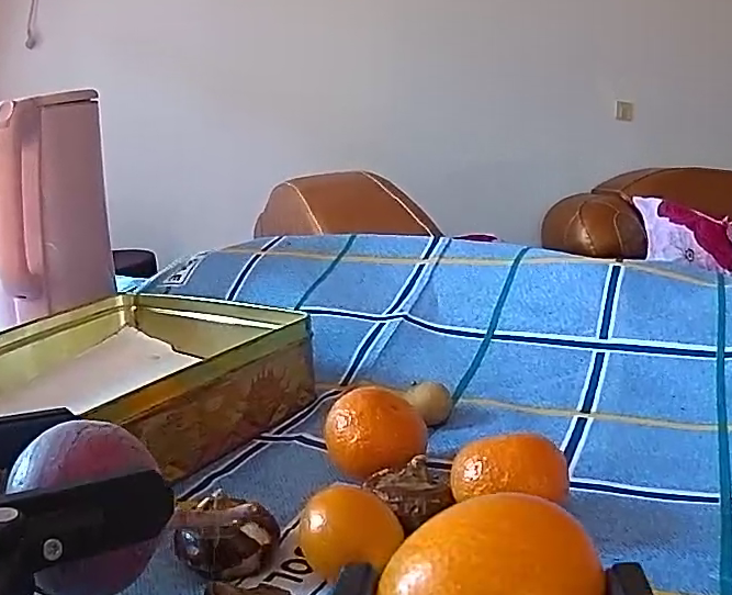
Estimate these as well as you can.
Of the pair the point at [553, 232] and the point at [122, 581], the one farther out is the point at [553, 232].
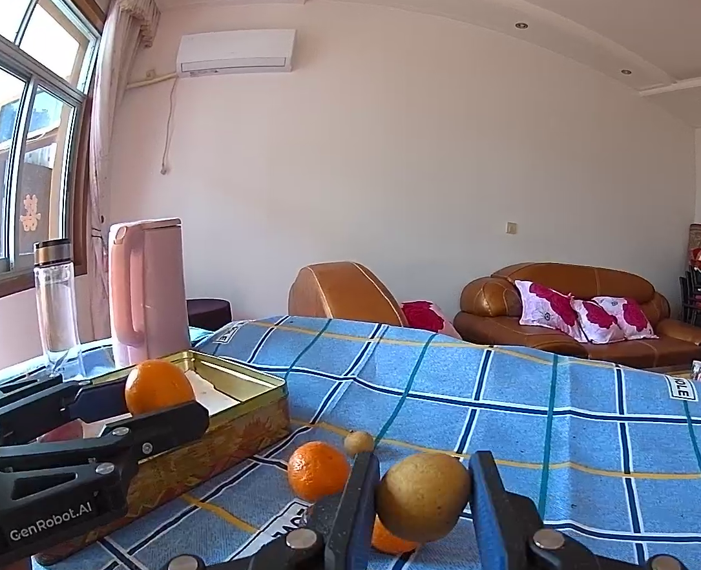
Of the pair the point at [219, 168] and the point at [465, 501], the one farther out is the point at [219, 168].
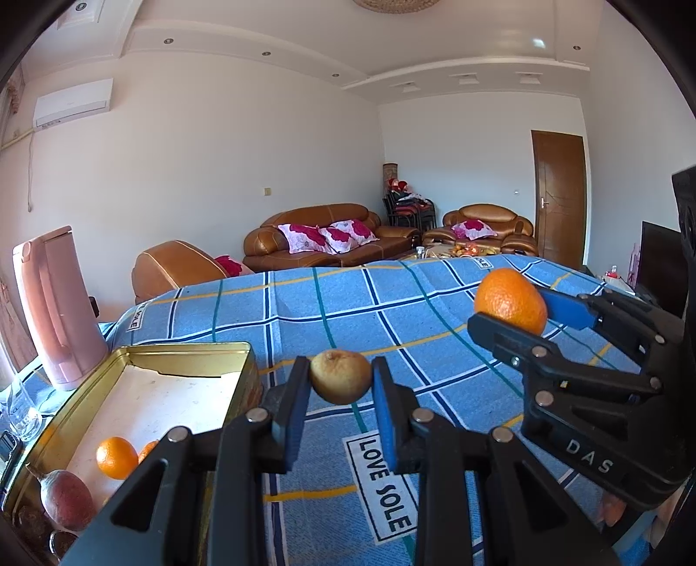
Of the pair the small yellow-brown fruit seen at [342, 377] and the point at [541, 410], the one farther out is the small yellow-brown fruit seen at [342, 377].
